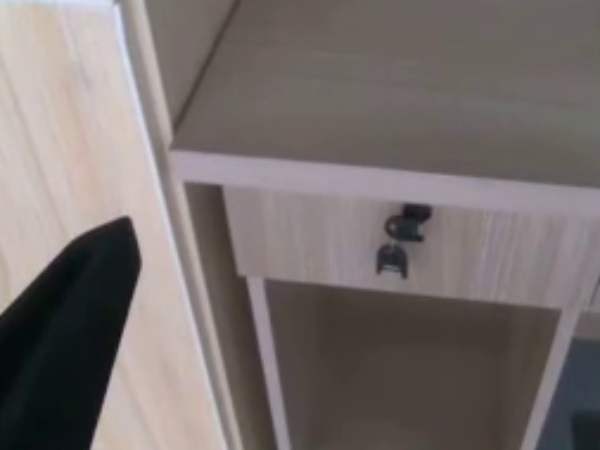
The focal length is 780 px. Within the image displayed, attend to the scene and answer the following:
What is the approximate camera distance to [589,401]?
1093 mm

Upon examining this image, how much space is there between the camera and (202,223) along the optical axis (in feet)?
2.030

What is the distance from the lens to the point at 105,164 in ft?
1.831

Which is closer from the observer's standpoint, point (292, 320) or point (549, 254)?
point (549, 254)

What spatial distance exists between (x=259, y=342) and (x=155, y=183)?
0.729 feet

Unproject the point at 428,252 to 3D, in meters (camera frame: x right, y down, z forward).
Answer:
(0.096, 0.021, 0.575)

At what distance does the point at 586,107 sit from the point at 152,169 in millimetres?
310

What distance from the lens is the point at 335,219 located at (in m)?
0.566

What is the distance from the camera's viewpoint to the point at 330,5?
0.654m

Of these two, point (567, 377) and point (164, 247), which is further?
point (567, 377)

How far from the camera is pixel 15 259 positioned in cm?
64.9

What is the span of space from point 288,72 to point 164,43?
0.107 metres

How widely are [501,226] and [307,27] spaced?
0.225 metres

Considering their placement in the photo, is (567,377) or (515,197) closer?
(515,197)

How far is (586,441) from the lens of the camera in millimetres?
1053

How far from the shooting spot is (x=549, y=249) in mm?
556

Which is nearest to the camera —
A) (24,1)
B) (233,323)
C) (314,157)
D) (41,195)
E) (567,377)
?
(24,1)

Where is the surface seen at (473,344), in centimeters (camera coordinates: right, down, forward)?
(23.8, 16.4, 104.5)

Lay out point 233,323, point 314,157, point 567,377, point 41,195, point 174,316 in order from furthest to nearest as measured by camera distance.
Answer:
point 567,377 → point 233,323 → point 174,316 → point 41,195 → point 314,157

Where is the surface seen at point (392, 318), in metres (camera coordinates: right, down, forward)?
(0.131, 0.131, 1.080)

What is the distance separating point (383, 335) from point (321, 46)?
0.543 m

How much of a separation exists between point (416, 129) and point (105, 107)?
207mm

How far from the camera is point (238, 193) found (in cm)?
57.0
